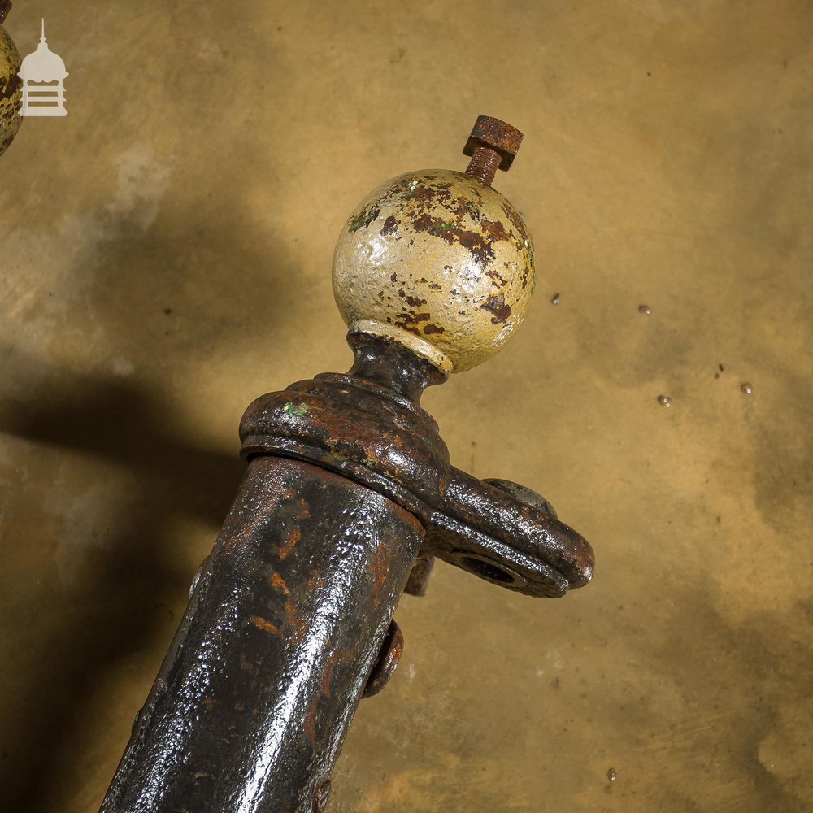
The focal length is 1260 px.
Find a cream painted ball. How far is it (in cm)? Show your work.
Pixel: (436, 267)
Edge pixels: (345, 226), (527, 309)
Apparent span = sqrt((527 - 345)^2 + (309 - 226)^2) = 200 px
Real span: about 8.7 cm
Depth = focal length * real span / apparent span = 1260 * 8.7 / 200 = 54.8 cm
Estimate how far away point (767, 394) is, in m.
0.729
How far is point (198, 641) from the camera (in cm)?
50.1
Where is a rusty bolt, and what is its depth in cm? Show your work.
Pixel: (491, 148)
Edge pixels: (478, 180), (502, 121)
Apparent span = sqrt((502 - 478)^2 + (180 - 121)^2) = 64 px
Real span: about 2.9 cm
Depth = focal length * real span / apparent span = 1260 * 2.9 / 64 = 57.1 cm
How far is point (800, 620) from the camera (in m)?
0.696
